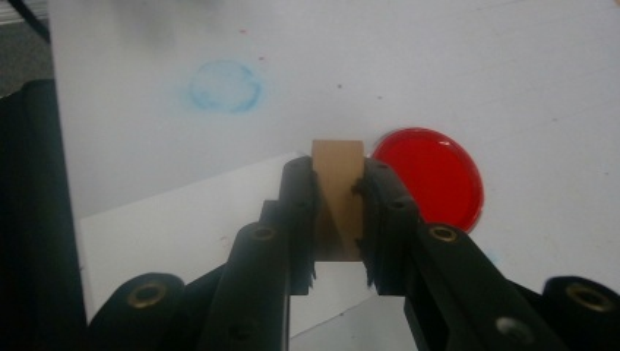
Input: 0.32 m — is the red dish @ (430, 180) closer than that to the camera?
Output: Yes.
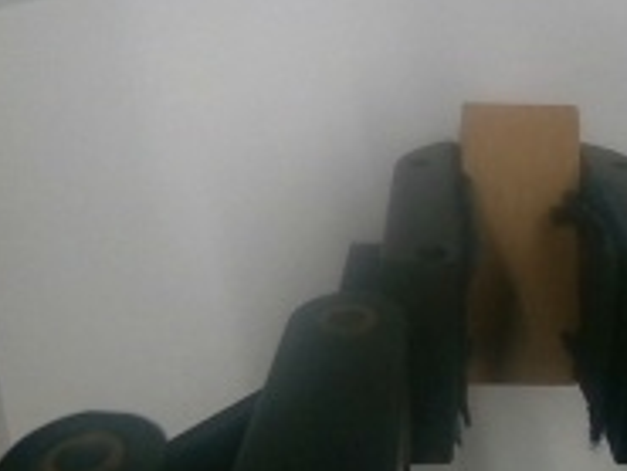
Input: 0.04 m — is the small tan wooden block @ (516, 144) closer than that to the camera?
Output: No.
